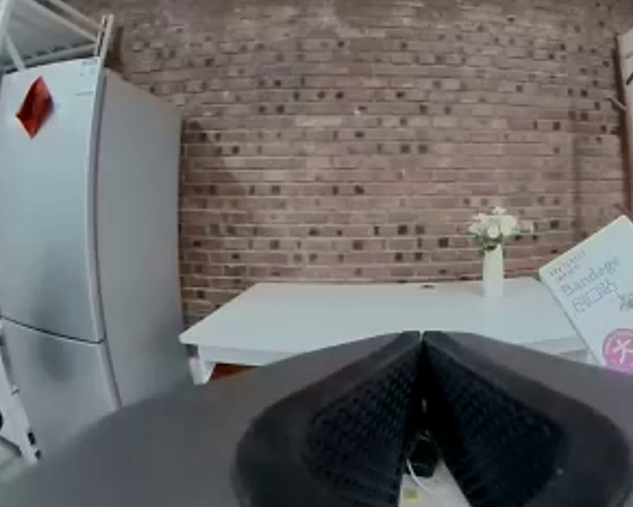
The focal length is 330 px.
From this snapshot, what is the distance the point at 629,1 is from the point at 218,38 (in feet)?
7.657

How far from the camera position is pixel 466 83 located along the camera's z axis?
1.233 meters

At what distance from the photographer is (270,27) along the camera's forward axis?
1.364 m

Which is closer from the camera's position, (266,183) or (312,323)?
(312,323)

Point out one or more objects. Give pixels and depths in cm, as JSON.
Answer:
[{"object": "box", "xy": [614, 292], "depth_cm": 17.9}]

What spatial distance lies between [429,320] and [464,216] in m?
0.577

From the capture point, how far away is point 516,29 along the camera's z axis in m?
1.130

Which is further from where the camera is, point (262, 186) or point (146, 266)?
point (262, 186)

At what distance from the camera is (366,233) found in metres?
1.436

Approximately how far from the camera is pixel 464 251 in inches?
53.90

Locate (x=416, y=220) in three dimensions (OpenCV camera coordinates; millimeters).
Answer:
(426, -133, 1385)

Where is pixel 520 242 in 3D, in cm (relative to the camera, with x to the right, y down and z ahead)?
(91.2, -1.4, 131.3)

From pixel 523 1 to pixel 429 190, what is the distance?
1.126 meters

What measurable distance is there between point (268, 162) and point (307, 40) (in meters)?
0.593

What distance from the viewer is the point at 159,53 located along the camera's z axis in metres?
1.495

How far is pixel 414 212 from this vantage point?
1380 mm

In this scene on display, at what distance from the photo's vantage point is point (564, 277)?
0.679ft
